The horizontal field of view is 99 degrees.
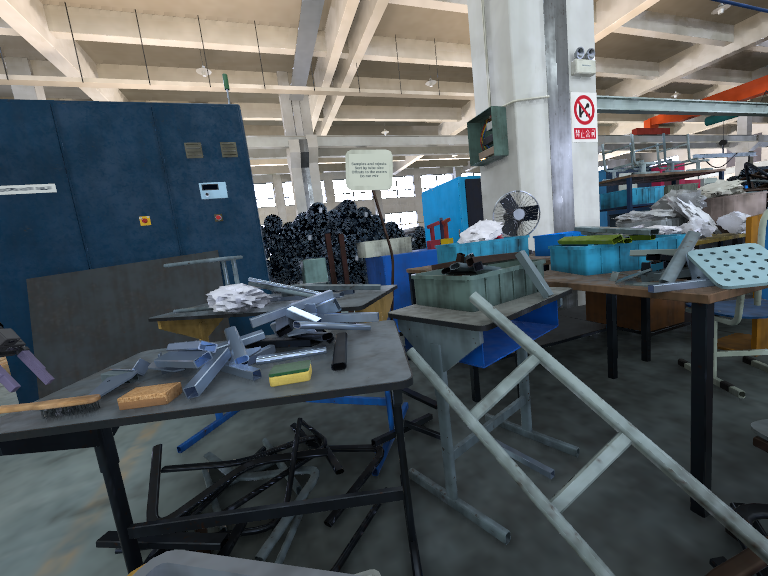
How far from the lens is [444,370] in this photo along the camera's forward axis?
1.15m

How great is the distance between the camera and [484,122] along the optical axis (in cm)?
341.8

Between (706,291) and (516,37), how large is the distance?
9.825 ft

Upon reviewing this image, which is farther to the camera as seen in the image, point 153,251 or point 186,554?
point 153,251

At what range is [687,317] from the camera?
2.48 metres

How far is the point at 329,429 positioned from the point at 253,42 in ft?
33.67

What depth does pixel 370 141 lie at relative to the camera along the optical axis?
1155.2 cm

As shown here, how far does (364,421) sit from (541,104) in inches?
126.97

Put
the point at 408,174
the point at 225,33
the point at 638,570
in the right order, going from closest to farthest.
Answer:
the point at 638,570 < the point at 225,33 < the point at 408,174

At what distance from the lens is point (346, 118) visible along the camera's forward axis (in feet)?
45.80

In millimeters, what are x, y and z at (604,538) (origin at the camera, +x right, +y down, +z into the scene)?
(714, 811, 1056)

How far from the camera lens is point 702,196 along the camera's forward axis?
2.69 metres

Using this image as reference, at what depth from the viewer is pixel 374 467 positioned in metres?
1.44

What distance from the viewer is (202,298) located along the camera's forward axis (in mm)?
2640

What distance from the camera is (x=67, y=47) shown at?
25.771 ft

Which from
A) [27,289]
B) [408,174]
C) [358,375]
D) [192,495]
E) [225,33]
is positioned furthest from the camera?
[408,174]

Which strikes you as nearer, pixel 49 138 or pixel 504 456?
pixel 504 456

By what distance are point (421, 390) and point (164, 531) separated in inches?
60.50

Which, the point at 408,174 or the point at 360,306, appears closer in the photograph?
the point at 360,306

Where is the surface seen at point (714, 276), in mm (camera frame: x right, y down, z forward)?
(1056, -37, 1042)

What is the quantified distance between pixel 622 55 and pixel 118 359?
58.050ft

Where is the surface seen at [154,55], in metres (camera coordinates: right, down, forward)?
(-6.505, -6.590, 9.245)

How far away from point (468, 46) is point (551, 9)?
919.6 cm
